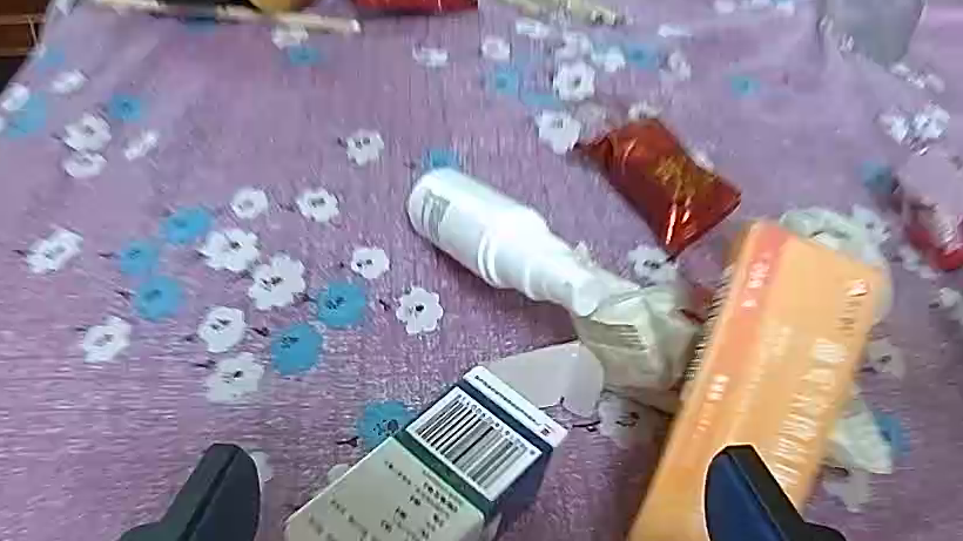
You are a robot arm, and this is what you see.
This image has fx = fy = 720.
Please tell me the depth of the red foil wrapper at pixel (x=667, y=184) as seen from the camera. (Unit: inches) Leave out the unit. 12.0
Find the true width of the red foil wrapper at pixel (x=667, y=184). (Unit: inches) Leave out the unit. 1.5
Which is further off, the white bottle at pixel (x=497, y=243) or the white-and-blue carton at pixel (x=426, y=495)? white bottle
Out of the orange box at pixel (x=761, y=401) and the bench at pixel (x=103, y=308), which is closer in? orange box
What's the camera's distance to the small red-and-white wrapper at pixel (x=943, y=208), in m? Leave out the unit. 0.315
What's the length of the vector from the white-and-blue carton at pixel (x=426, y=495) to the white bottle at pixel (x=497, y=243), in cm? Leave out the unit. 9.5
